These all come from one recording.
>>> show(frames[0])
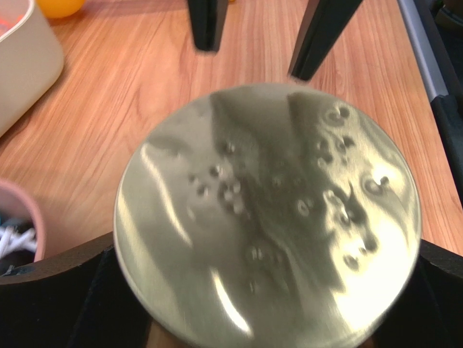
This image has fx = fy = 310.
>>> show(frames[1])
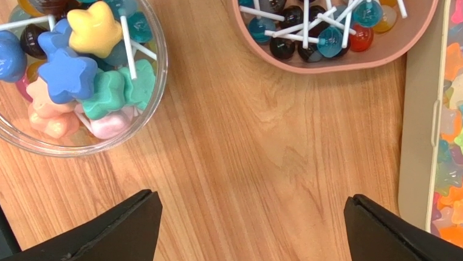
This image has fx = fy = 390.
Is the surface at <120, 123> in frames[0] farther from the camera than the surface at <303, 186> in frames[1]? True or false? False.
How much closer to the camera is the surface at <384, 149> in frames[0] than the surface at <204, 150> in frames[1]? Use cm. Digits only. 15.7
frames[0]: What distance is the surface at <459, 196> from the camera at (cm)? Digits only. 15.3
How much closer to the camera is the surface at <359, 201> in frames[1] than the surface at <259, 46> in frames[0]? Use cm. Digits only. 10.0
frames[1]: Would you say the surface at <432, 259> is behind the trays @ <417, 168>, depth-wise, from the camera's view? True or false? False.
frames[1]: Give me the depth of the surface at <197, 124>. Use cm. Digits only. 23.7
